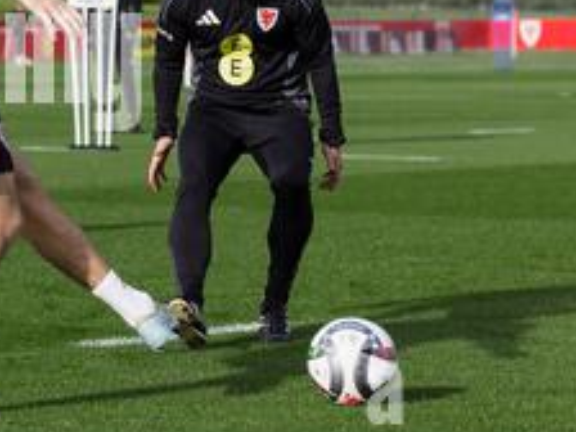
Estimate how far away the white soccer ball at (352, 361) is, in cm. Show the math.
Endpoints: (306, 361), (398, 361)
True span ≈ 30.0 cm
Span in pixels = 398 - 306 = 92 px
Focal length ≈ 2380 px
Depth = focal length · true span / span in pixels = 2380 · 30.0 / 92 = 776.1 cm
